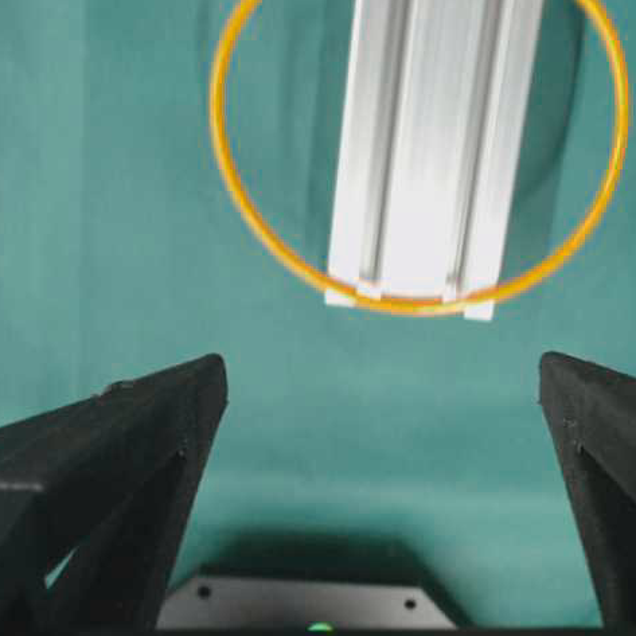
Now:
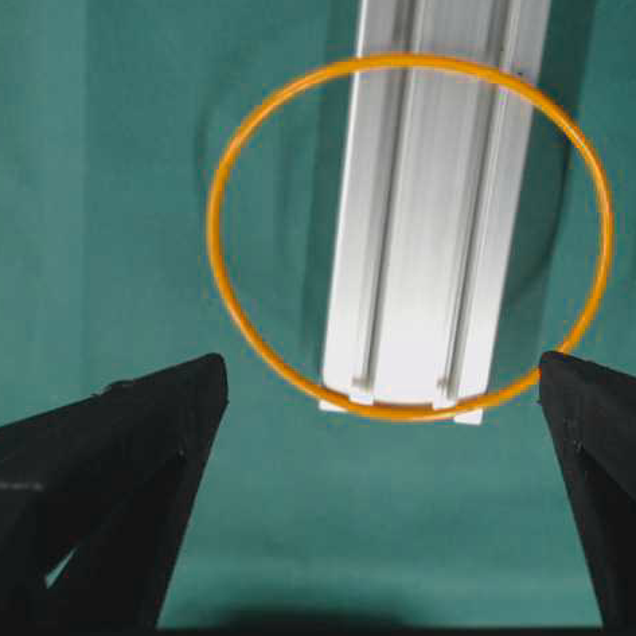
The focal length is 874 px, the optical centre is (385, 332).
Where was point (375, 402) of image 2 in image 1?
[383, 295]
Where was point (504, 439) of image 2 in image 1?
[514, 344]
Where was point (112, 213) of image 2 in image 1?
[113, 101]
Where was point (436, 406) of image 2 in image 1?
[446, 299]
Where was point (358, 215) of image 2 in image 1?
[366, 94]
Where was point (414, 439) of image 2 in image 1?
[422, 344]
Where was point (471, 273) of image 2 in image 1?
[481, 157]
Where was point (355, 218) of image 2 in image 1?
[363, 97]
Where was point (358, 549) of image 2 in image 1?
[365, 460]
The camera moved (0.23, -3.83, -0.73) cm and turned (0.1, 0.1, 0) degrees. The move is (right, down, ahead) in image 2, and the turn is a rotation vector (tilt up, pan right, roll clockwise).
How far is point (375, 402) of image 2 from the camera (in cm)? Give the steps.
In image 1: (383, 295)
Lens distortion: small
Corrected for the turn = (383, 295) rotated by (-0.1, -0.1, 0) degrees = (381, 297)
Parallax in y = 297 - 402 = -105 px
Pixels from centre = 297 - 332 = -35 px
Depth = (focal length · move down - pixels from centre · move ahead) / parallax = (874 · (-3.83) - (-35) · (-0.73)) / (-105) = (-3347.42 - 25.55) / (-105) = -3372.97 / (-105) = 32.1 cm
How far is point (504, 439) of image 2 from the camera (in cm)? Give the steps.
In image 1: (514, 344)
Lens distortion: small
Corrected for the turn = (514, 344) rotated by (-0.1, -0.1, 0) degrees = (512, 346)
Parallax in y = 346 - 439 = -93 px
Pixels from centre = 346 - 332 = 14 px
Depth = (focal length · move down - pixels from centre · move ahead) / parallax = (874 · (-3.83) - 14 · (-0.73)) / (-93) = (-3347.42 - (-10.22)) / (-93) = -3337.2 / (-93) = 35.9 cm
